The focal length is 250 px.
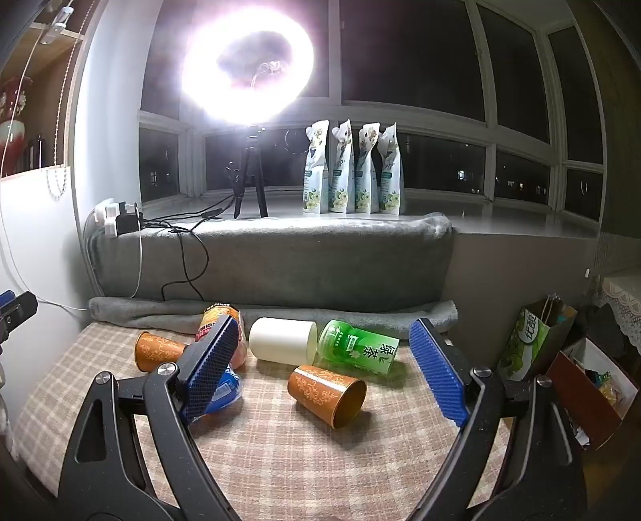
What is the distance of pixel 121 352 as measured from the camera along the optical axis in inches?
13.39

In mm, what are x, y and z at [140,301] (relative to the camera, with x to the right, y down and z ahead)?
(-398, 101, 433)

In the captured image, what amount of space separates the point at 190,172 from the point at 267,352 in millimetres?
1033

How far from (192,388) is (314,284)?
38.6cm

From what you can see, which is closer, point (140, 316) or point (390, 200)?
point (140, 316)

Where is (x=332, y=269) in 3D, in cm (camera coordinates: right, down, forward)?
(2.0, 2.5, 44.1)

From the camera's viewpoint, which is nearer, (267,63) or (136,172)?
(267,63)

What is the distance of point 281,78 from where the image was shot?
1.364 ft

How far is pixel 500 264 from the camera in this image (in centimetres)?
44.4

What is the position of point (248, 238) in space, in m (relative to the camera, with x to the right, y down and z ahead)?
(-0.126, -0.030, 0.420)

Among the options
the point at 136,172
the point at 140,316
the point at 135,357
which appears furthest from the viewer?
the point at 136,172

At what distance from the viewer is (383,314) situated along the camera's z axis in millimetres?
431

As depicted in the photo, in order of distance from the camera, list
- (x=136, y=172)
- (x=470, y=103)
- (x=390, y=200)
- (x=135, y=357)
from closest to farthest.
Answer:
(x=135, y=357) → (x=390, y=200) → (x=136, y=172) → (x=470, y=103)

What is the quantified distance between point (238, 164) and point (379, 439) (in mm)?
524

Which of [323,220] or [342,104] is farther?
[342,104]

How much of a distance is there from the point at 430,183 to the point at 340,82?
2.206ft

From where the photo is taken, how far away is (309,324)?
1.191ft

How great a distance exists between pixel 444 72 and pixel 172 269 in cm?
145.2

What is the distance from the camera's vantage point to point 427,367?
0.299 feet

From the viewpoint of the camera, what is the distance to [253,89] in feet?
1.372

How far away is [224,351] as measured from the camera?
9.5 centimetres

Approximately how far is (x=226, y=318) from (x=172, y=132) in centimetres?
114.7

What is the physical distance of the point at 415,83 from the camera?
0.954 metres
